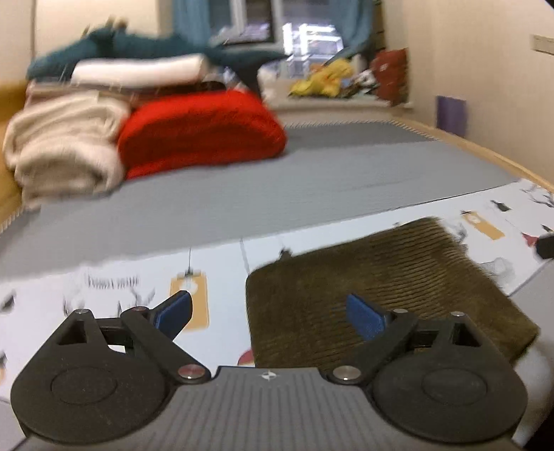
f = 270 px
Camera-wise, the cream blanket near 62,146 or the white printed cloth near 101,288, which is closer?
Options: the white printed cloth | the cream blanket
the white printed cloth
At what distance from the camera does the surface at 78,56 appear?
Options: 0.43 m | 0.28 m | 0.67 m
0.67 m
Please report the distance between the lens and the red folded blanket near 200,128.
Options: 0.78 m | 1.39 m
0.78 m
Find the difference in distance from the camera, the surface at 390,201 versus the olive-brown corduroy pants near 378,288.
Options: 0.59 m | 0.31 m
0.31 m
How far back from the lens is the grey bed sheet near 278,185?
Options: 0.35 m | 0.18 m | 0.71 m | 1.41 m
0.71 m
